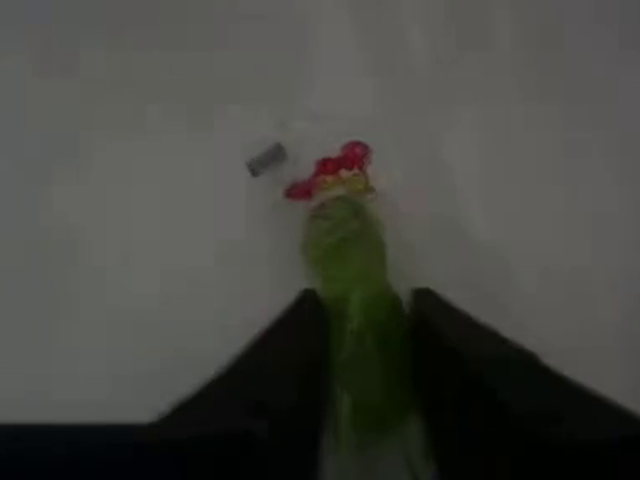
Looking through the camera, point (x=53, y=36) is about 0.135 metres away.
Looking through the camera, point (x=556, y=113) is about 0.119 metres away.
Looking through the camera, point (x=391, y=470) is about 0.097 metres away.
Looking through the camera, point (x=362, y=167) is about 0.118 metres away.
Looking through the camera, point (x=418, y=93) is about 0.123 metres away.
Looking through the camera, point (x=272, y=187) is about 0.118 metres away.
